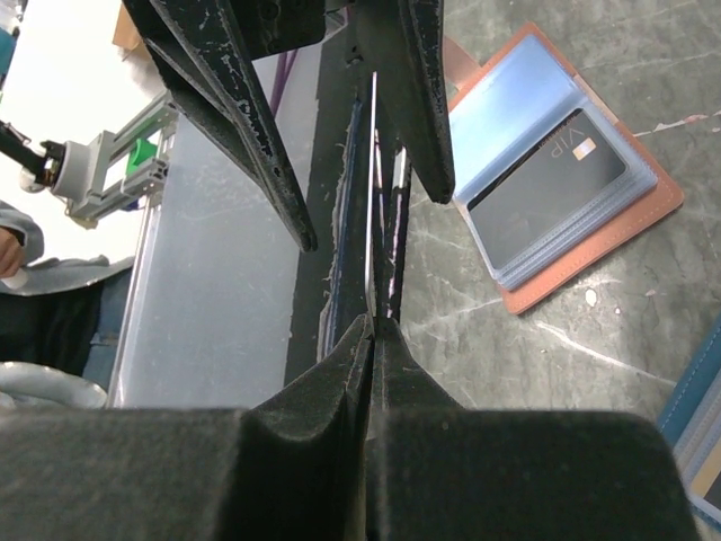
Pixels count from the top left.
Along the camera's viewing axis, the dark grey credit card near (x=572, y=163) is 0.26 metres out.
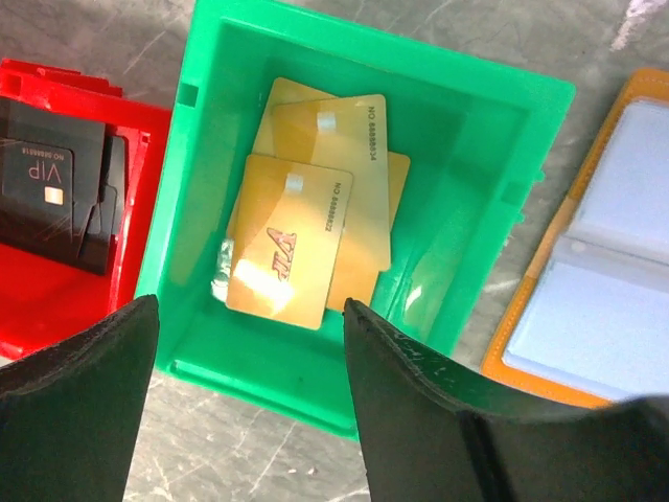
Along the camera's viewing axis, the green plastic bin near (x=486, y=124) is 0.18 metres out.
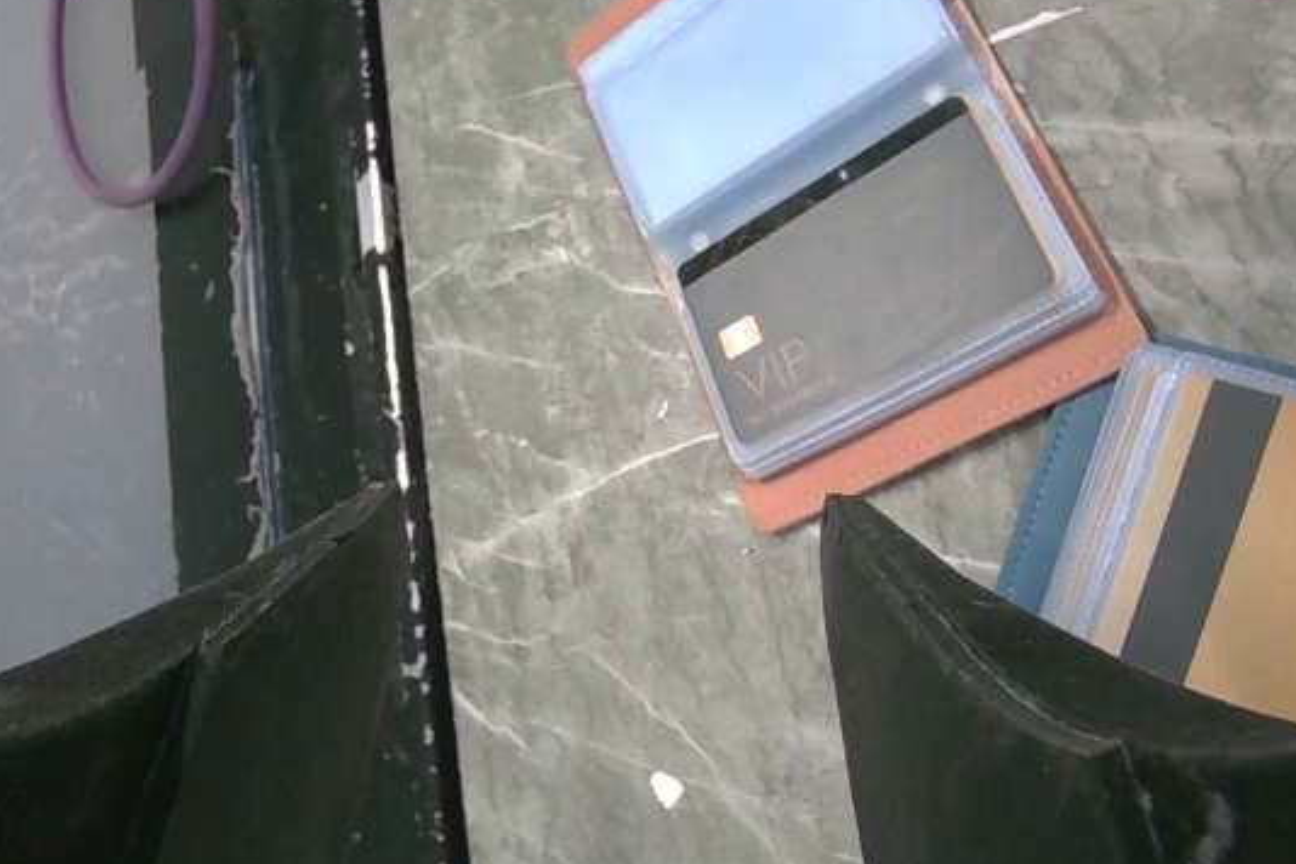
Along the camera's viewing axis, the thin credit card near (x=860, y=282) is 0.26 metres out.
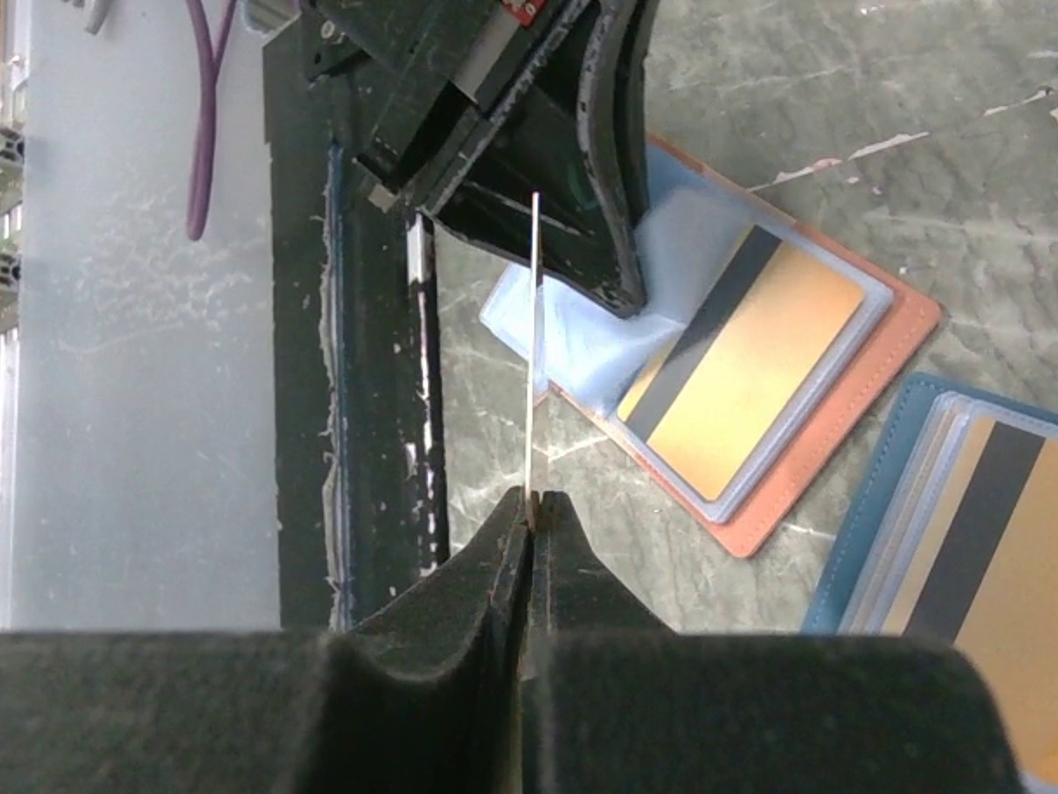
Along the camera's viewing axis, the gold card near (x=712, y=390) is 0.27 metres out.
